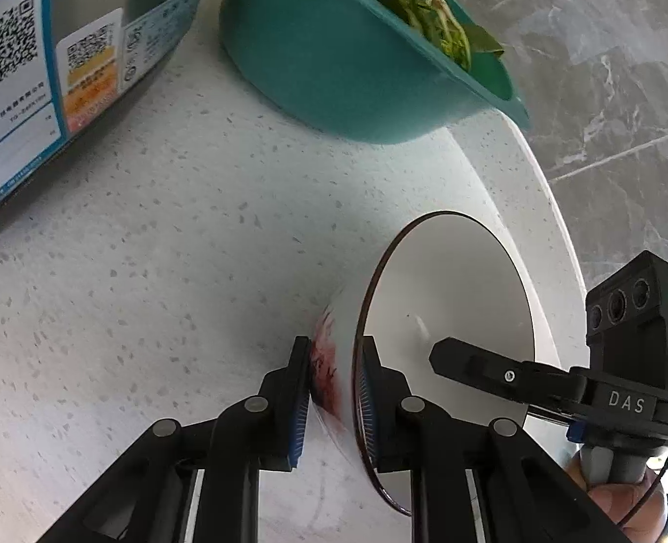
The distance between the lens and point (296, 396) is 3 in.
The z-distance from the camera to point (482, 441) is 2 in.
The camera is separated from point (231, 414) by 3 in.
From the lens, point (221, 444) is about 2 in away.
